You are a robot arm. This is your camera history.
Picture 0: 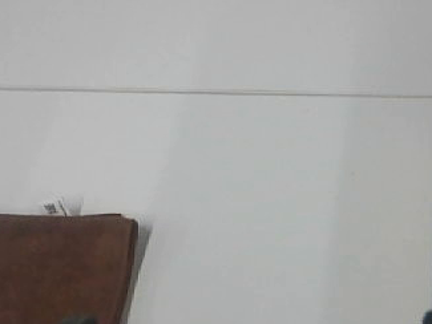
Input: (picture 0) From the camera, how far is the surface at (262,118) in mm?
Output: roughly 615 millimeters
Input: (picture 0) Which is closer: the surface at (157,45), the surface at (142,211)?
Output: the surface at (142,211)
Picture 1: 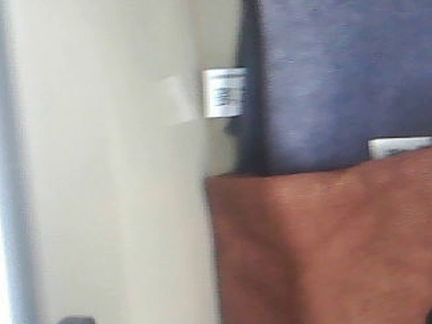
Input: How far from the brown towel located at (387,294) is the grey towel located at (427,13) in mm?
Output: roughly 143 millimeters
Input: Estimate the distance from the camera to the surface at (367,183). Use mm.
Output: roughly 316 millimeters
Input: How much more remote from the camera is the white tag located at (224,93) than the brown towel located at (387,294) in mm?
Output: roughly 64 millimeters
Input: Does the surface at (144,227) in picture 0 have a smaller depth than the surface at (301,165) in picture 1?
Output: no
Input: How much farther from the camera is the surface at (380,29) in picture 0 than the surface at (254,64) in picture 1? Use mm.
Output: 289 millimeters
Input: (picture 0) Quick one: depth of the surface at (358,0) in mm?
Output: roughly 677 millimeters
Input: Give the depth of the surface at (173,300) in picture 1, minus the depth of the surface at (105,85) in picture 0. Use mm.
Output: -304 millimeters
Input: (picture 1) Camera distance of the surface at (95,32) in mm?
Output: roughly 391 millimeters
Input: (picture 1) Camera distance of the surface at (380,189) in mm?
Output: roughly 314 millimeters
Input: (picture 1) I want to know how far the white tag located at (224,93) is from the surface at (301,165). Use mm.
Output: roughly 69 millimeters
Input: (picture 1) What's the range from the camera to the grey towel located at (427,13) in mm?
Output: roughly 338 millimeters
